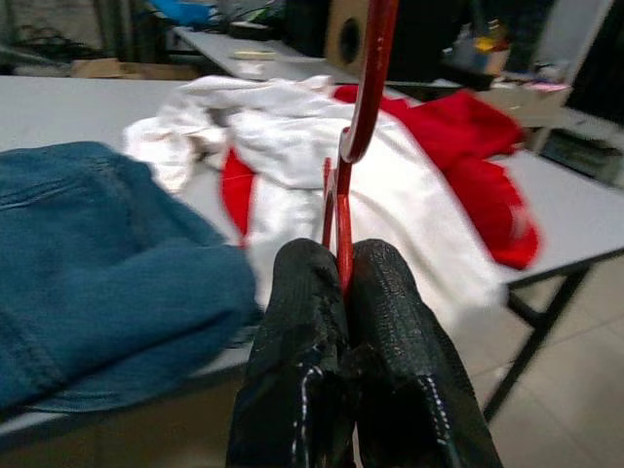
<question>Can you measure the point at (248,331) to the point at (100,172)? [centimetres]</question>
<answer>17.4 cm</answer>
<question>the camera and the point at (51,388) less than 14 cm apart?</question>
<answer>No</answer>
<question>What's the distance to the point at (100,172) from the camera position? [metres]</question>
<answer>0.308 m</answer>
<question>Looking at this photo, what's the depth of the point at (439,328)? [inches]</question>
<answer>2.6 in</answer>
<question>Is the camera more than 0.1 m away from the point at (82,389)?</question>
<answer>Yes</answer>
